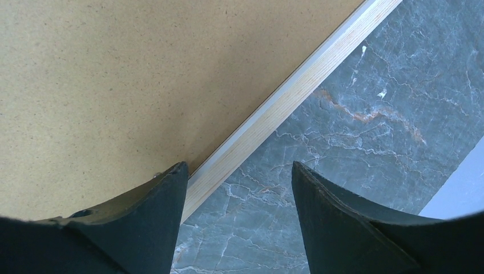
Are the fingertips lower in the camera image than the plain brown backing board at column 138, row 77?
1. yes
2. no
1
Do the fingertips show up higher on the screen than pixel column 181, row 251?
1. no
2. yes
2
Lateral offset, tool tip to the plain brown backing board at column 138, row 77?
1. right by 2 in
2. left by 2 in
2
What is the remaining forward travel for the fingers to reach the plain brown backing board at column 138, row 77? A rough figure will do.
1 in.
